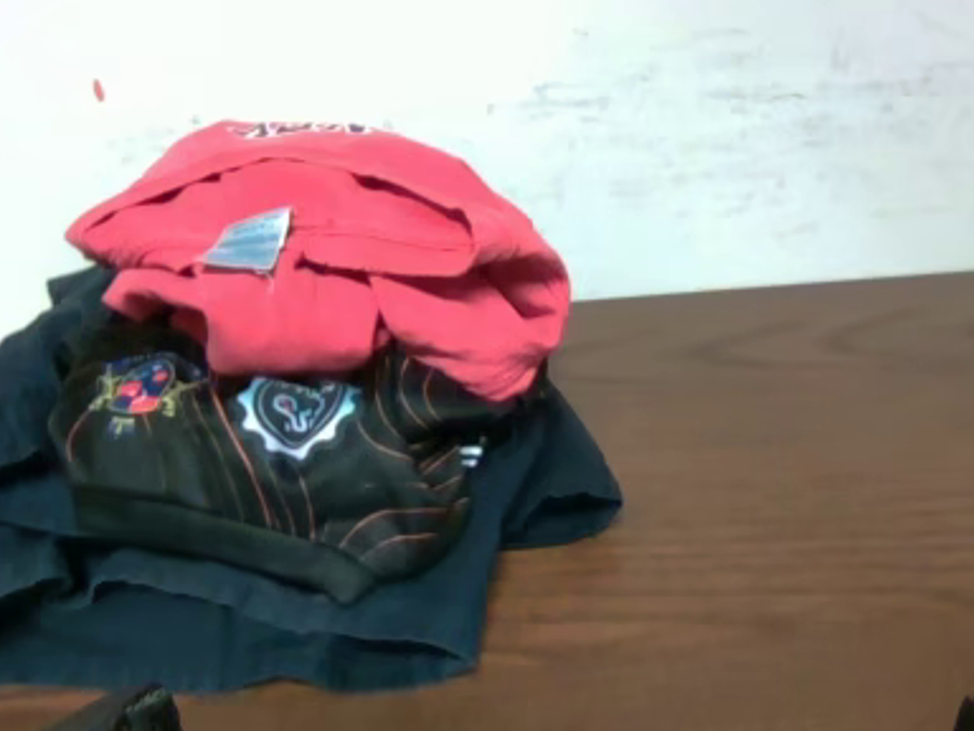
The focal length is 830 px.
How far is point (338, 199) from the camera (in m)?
0.351
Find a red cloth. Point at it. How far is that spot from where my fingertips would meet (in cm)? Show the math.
Where the fingertips would meet: pixel (566, 724), depth ~ 9.5 cm
Red cloth: pixel (419, 262), depth ~ 33.7 cm
Forward = object depth - fingertip depth = 33.7 - 9.5 = 24.2 cm
Right of the fingertips ~ -6.2 cm
Down from the fingertips ~ -10.3 cm
Straight-line distance = sqrt(forward**2 + right**2 + down**2) = sqrt(24.2**2 + (-6.2)**2 + (-10.3)**2) = 27.0 cm
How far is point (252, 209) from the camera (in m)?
0.354
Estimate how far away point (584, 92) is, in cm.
54.6
